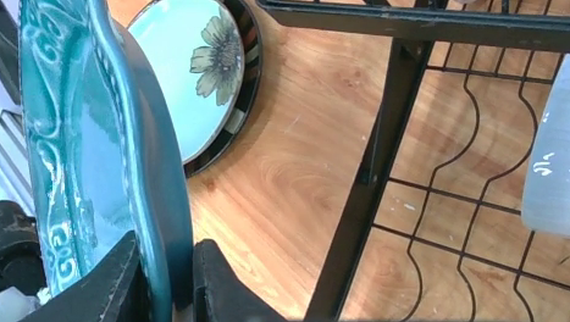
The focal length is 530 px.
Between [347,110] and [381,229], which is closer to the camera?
[381,229]

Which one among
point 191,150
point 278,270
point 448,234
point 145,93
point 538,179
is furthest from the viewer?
point 191,150

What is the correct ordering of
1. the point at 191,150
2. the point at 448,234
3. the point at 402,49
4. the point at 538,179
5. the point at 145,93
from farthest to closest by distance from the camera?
the point at 191,150, the point at 448,234, the point at 402,49, the point at 538,179, the point at 145,93

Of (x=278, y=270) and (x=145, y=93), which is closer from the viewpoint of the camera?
(x=145, y=93)

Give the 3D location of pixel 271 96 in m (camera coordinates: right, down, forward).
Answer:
(-0.015, -0.062, 0.516)

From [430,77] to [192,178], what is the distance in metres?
0.246

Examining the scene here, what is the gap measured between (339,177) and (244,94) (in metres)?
0.120

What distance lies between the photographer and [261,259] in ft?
1.585

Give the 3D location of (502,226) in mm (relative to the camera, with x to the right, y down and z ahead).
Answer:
(150, 46, 398)

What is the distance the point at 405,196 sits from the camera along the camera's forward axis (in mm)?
434

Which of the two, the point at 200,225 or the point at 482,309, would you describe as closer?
the point at 482,309

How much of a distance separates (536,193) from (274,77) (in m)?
0.279

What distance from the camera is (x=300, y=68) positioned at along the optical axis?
0.506 meters

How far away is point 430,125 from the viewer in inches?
17.24

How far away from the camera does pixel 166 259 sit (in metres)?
0.115

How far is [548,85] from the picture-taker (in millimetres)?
405

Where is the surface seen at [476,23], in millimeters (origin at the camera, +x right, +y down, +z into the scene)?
(60, -44, 183)

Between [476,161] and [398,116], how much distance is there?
0.067 meters

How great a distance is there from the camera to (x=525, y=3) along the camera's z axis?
422 mm

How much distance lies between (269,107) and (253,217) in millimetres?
107

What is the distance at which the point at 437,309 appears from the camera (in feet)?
1.326

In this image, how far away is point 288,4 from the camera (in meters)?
0.215

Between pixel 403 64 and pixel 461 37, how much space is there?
195 mm
